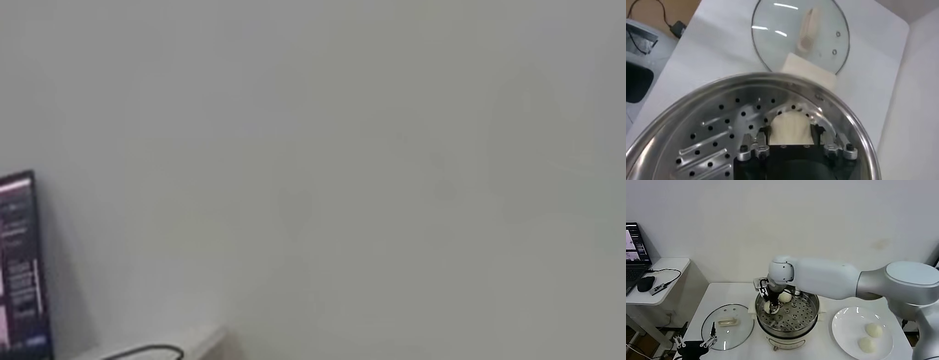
the spot at <48, 3> camera depth ... 32.5 inches
camera depth of the spot at <454, 98> ... 27.4 inches
the spot at <261, 31> z distance from camera ... 29.6 inches
lens-to-spot at <235, 10> distance ... 29.9 inches
closer to viewer the spot at <15, 213> vs the spot at <555, 93> ... The spot at <555, 93>
the spot at <454, 98> distance from the spot at <235, 10> ... 11.2 inches
distance camera to the spot at <315, 328> ... 29.5 inches
Euclidean distance the spot at <15, 213> to the spot at <48, 3> ... 10.8 inches
